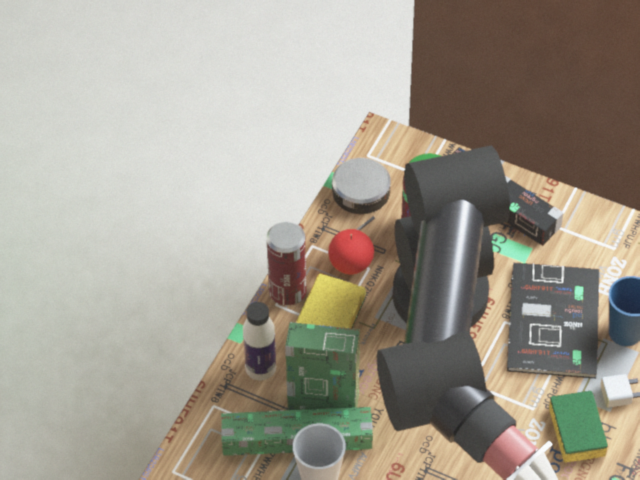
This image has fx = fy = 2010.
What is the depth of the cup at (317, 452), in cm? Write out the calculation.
Real size ≈ 6.5 cm
Edges: (294, 452), (344, 452)
Apparent size = 344 − 294 = 50 px
Depth = focal length × real size / apparent size = 2010 × 6.5 / 50 = 261.3 cm
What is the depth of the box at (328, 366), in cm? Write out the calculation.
Real size ≈ 9.6 cm
Edges: (286, 366), (358, 366)
Apparent size = 358 − 286 = 72 px
Depth = focal length × real size / apparent size = 2010 × 9.6 / 72 = 268.0 cm
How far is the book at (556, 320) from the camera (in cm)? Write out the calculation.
Real size ≈ 12.0 cm
Edges: (510, 318), (597, 322)
Apparent size = √((597 − 510)² + (322 − 318)²) = 87 px
Depth = focal length × real size / apparent size = 2010 × 12.0 / 87 = 277.2 cm
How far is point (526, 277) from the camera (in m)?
2.84
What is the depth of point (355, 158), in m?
2.94
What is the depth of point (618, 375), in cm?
272.6
